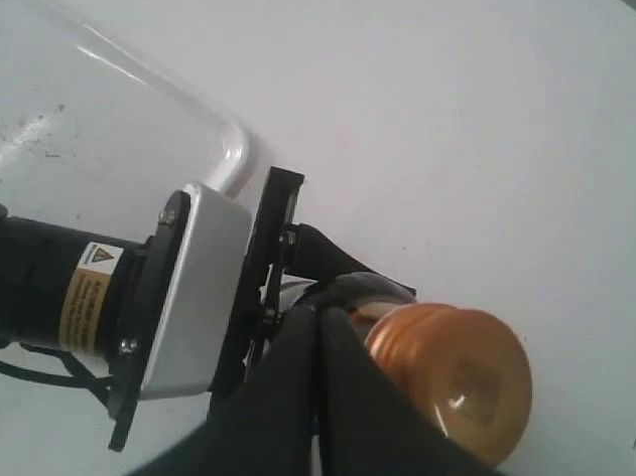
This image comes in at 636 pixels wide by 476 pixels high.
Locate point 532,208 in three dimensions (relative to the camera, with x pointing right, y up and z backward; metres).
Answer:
(0.173, 0.024, -0.403)

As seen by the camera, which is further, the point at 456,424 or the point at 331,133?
the point at 331,133

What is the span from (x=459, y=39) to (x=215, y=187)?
0.800ft

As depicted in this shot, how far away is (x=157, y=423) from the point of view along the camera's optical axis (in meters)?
0.33

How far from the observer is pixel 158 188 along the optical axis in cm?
35.6

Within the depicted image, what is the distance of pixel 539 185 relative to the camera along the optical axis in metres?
0.41

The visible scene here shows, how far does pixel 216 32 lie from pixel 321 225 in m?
0.17

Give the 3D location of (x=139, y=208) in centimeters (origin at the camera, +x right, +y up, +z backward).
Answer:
(-12.6, 2.1, -35.1)

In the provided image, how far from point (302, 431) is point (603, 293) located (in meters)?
0.40

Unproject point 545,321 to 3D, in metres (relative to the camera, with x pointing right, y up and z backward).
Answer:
(0.175, -0.064, -0.388)

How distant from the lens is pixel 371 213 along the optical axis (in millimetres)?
380

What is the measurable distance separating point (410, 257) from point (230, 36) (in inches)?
8.78

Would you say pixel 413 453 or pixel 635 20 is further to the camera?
pixel 635 20

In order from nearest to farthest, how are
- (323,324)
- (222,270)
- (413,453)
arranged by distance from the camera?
(413,453)
(323,324)
(222,270)

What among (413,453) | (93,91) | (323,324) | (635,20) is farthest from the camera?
(635,20)

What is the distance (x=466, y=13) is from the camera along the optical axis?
0.43m

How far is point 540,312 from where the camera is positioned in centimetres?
38.8

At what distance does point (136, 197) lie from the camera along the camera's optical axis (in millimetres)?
352

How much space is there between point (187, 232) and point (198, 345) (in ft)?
0.13

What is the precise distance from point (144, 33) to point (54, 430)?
0.931 feet

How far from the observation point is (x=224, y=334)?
18.8 centimetres

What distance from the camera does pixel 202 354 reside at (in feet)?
0.59
